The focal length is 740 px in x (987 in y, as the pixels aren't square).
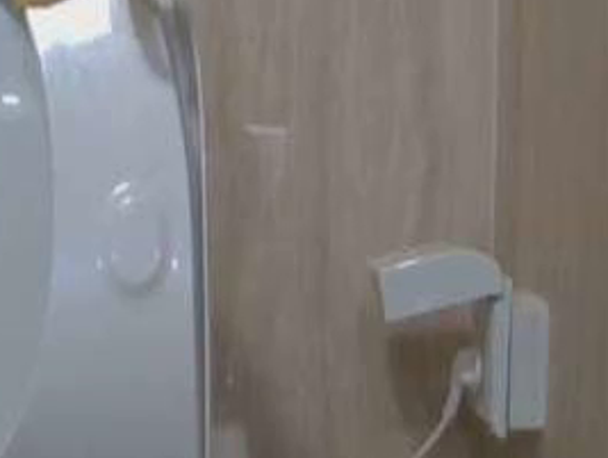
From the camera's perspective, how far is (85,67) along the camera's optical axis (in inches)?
17.63

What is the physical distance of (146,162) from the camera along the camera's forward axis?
1.416 ft

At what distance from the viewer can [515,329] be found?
2.197ft

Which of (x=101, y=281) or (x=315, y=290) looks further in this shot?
(x=315, y=290)

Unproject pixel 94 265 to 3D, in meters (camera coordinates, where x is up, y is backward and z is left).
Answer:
(-0.015, -0.413, 0.115)

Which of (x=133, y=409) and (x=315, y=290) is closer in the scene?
(x=133, y=409)

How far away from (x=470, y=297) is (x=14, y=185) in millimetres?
381

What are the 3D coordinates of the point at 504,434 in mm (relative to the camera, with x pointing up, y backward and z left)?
(-141, -665, -186)

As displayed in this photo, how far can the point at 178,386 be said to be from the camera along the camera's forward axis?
0.401 metres

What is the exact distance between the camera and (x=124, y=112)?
440 mm

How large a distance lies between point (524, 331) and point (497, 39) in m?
0.255

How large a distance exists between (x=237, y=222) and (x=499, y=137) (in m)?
0.285

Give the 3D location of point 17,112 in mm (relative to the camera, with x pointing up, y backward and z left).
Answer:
(58, -496, 189)

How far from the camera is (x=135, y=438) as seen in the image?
39.5 cm

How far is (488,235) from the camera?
77.1 centimetres

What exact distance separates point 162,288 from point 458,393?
0.410 meters

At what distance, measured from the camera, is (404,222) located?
76.5 cm

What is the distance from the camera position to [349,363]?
751 millimetres

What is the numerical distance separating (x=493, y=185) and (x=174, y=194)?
44.6 centimetres

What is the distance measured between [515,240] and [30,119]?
19.04 inches
